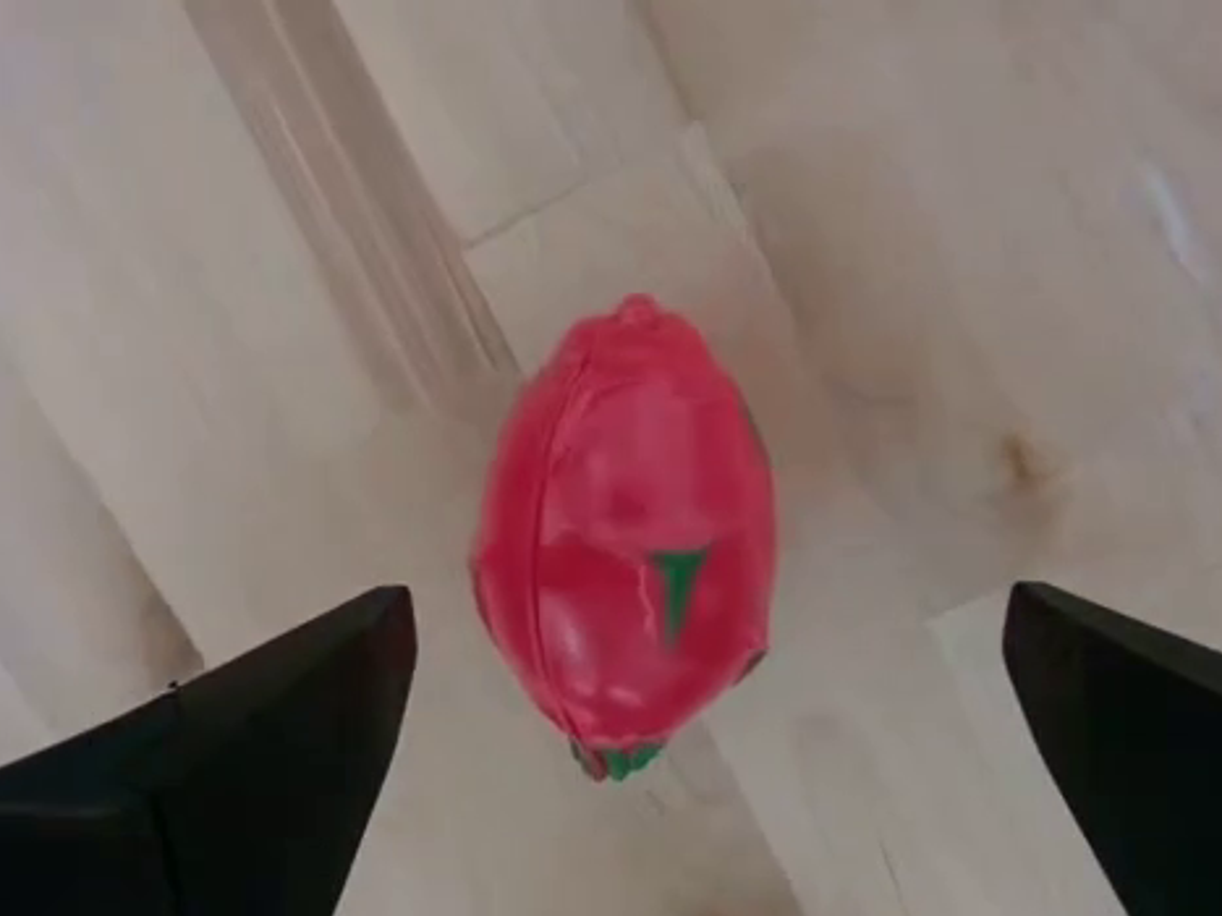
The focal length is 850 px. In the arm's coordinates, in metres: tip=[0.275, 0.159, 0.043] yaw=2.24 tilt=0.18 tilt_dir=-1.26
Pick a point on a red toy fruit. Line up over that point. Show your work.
Red toy fruit: at (624, 535)
Going straight down, the gripper lands at: (709, 603)
Gap right in the picture ≈ -0.011 m
Gap up in the picture ≈ 0.010 m
Picture right, in the arm's axes = (cos(yaw), sin(yaw)) = (cos(2.24), sin(2.24)) = (-0.620, 0.784)
Picture up, in the arm's axes = (-sin(yaw), cos(yaw)) = (-0.784, -0.620)
Move = gap right × picture right + gap up × picture up = -0.011 × (-0.620, 0.784) + 0.010 × (-0.784, -0.620) = (-0.001, -0.015) m
New position = tip + move = (0.275, 0.159) + (-0.001, -0.015) = (0.274, 0.144) m
Distance to move = √((-0.001)² + (-0.015)²) = 0.015 m
Already lined up (within 0.02 m)? 0.015 < 0.02, so yes
